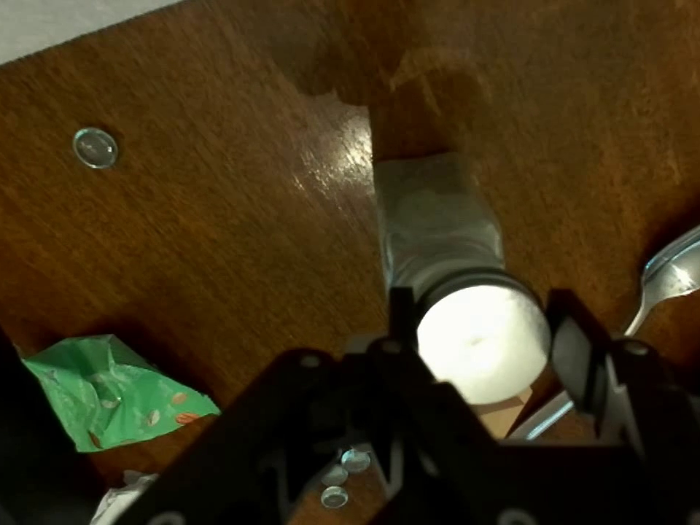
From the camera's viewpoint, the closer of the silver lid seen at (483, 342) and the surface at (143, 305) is the silver lid seen at (483, 342).
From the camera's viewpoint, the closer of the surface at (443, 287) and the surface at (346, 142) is the surface at (443, 287).
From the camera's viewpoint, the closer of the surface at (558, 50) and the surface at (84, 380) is the surface at (558, 50).
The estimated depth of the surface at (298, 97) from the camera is 23.9 cm.
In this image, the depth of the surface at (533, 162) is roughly 25.4 cm.
